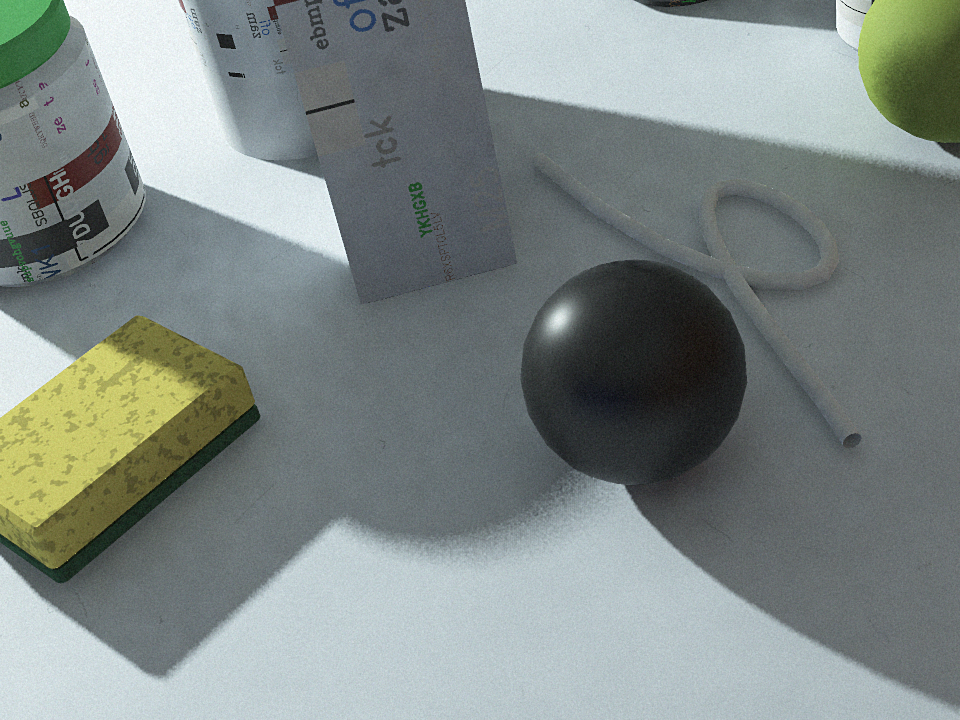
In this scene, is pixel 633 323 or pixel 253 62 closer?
pixel 633 323

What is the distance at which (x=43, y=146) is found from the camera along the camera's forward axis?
0.563 m

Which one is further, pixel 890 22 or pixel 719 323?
pixel 890 22

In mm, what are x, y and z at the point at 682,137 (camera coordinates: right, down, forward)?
(79, -87, 601)

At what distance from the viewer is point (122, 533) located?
48.6 centimetres

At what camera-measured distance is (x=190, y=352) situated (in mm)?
512

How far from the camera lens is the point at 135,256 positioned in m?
0.604

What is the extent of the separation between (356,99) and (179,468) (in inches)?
5.26

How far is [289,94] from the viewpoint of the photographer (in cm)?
61.7

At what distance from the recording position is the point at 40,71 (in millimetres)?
555

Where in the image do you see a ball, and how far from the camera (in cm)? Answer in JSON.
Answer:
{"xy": [633, 372], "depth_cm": 42.1}

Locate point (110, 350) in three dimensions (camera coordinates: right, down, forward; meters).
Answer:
(-0.126, -0.003, 0.520)

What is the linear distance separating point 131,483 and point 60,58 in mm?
176

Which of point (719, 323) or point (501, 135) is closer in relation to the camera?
point (719, 323)

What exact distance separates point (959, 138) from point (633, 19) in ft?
0.587

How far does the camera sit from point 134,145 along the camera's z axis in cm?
66.9

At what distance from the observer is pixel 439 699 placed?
41.8cm

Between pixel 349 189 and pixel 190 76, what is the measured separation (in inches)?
8.52
